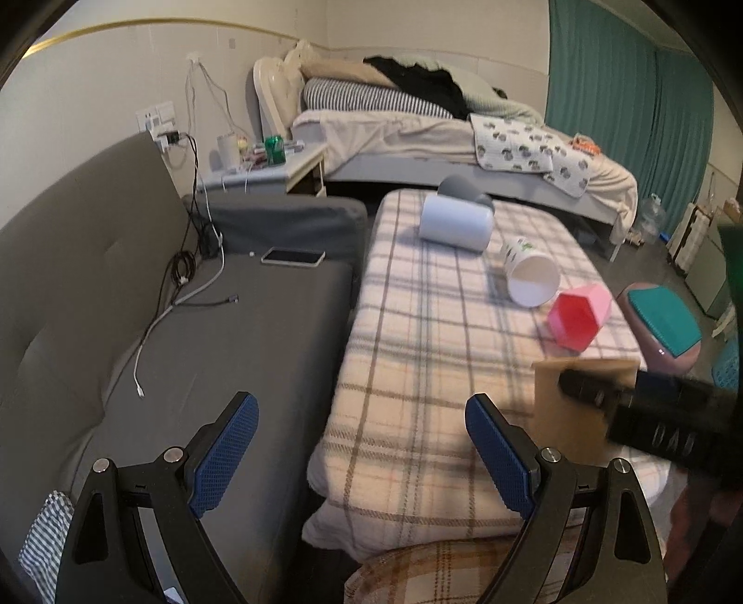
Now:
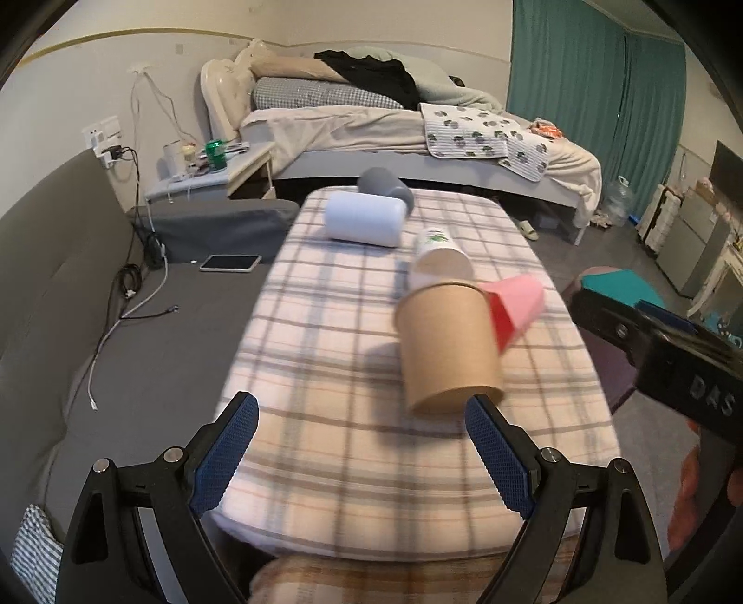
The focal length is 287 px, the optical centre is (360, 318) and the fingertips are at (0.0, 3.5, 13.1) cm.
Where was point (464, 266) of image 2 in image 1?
[553, 273]
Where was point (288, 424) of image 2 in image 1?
[413, 408]
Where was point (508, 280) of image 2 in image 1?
[584, 288]
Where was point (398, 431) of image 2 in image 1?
[512, 413]
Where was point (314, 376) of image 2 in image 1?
[433, 364]
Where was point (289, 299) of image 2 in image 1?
[395, 292]
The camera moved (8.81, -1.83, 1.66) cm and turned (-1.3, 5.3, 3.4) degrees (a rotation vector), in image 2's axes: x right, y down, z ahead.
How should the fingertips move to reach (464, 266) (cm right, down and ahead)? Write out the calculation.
Same point in image 1: (553, 273)
Lens distortion: too large to triangulate
Depth by eye ≈ 28.0 cm
Right of the camera ≈ 10.8 cm
Down from the camera ≈ -5.4 cm
From the fingertips = (right, down, depth) - fingertips = (10.8, -5.4, 28.0) - (0.0, 3.5, 13.1) = (10.8, -8.9, 14.9) cm
Would the fingertips close on that exact spot? no
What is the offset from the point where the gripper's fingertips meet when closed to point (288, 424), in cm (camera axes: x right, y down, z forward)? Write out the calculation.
Same point in image 1: (413, 408)
Lens distortion: too large to triangulate
Depth by eye ≈ 21.8 cm
Right of the camera ≈ -6.0 cm
Down from the camera ≈ 8.7 cm
From the fingertips = (right, down, depth) - fingertips = (-6.0, 8.7, 21.8) - (0.0, 3.5, 13.1) = (-6.0, 5.2, 8.7) cm
Would the fingertips close on that exact spot? no
